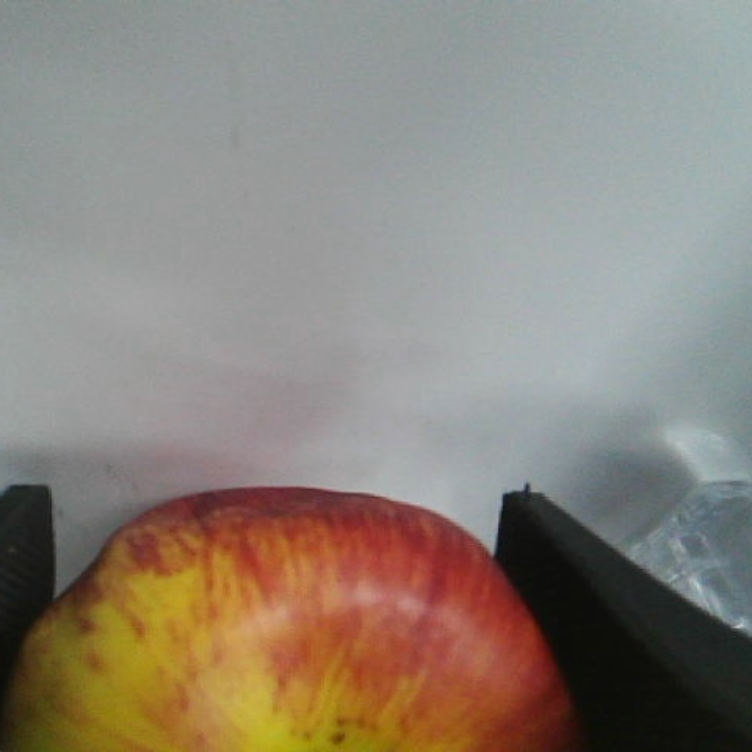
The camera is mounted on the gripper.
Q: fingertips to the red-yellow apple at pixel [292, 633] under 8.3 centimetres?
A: Yep.
